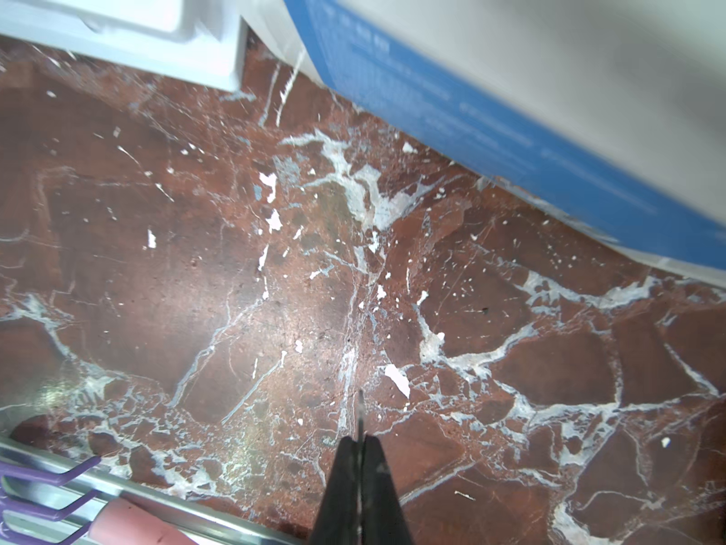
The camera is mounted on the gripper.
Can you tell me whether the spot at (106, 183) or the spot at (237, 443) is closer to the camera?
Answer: the spot at (106, 183)
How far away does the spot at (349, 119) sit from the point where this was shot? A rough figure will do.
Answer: 19 centimetres
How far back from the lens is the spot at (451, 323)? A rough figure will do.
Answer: 21 centimetres
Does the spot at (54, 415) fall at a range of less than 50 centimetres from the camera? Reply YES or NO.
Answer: YES
